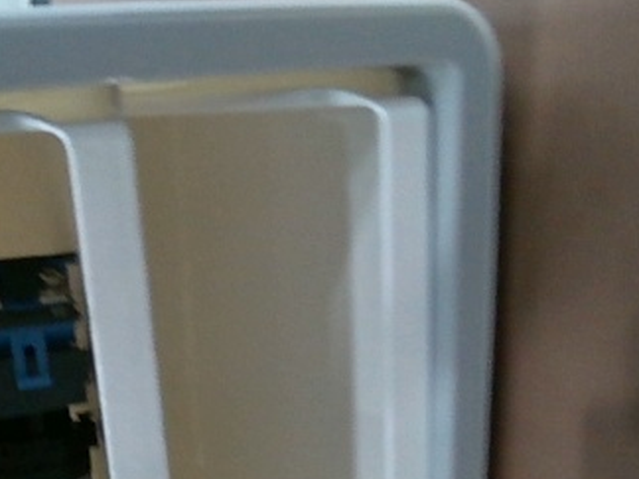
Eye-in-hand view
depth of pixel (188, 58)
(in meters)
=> Measured from the camera, pixel (188, 58) is 0.137 meters away.
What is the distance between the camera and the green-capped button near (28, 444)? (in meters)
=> Looking through the camera, the green-capped button near (28, 444) is about 0.184 meters away.
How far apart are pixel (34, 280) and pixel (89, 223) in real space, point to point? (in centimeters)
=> The distance separating pixel (34, 280) and pixel (89, 223) is roughly 5.5 centimeters.
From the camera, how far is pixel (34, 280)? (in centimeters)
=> Pixel (34, 280) sits 17.9 centimeters from the camera.
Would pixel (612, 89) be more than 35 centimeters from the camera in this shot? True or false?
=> false
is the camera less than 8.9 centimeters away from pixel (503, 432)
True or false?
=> false
